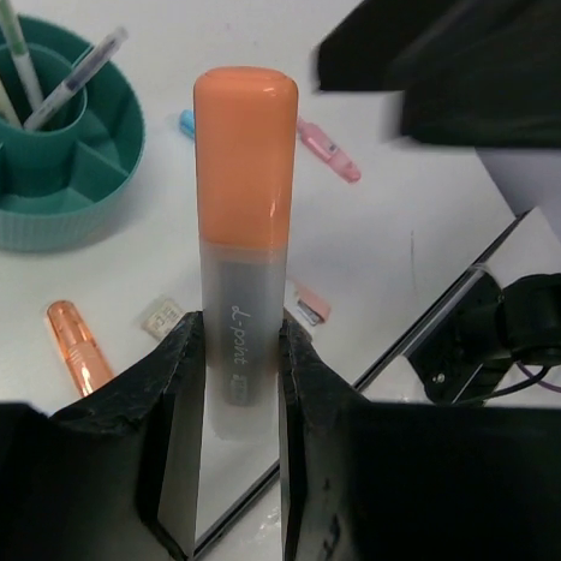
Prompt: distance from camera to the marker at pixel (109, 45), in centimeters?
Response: Estimated at 27.8 cm.

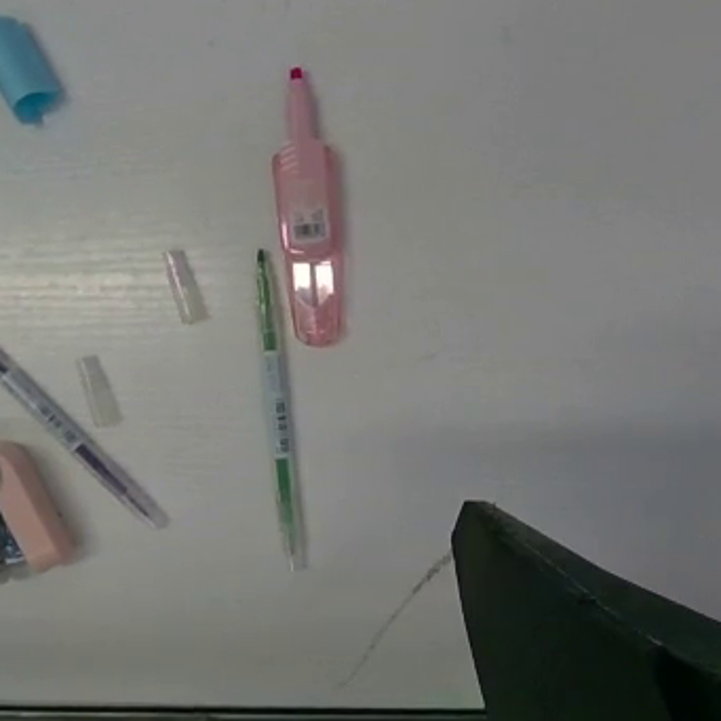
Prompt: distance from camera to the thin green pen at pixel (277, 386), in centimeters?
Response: Estimated at 37.2 cm.

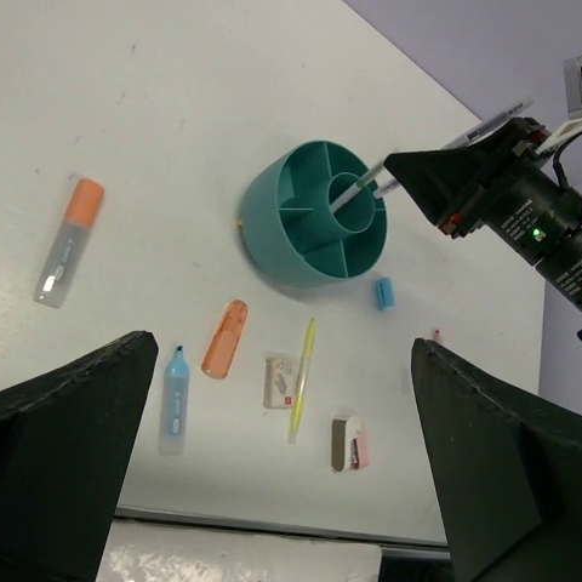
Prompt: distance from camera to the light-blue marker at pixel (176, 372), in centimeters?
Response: Estimated at 45.9 cm.

